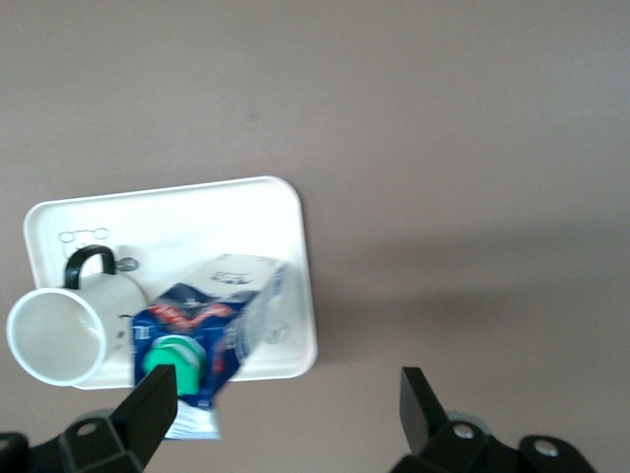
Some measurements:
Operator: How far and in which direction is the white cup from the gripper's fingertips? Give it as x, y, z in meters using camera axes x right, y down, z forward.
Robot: (-0.256, 0.045, 0.242)
